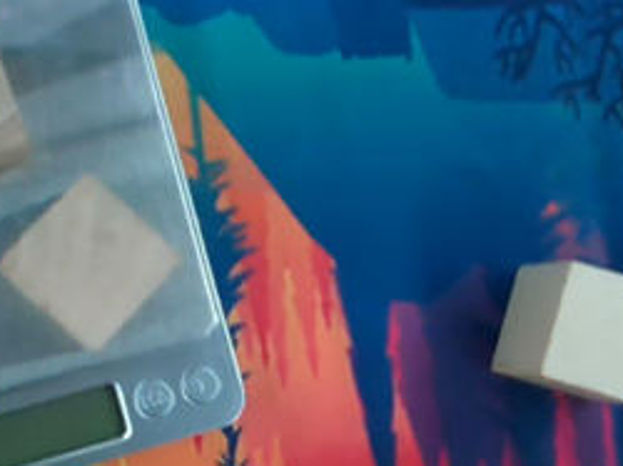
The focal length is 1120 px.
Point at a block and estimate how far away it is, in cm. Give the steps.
Pixel: (586, 322)
Edge pixels: (570, 391), (603, 271)
Size in the image = √((603 − 570)² + (391 − 271)²) = 124 px
True size ≈ 3.1 cm
Depth = focal length × true size / size in the image = 1120 × 3.1 / 124 = 28.0 cm
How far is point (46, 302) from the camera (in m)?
0.248
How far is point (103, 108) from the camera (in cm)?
28.0
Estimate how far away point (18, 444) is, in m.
0.282
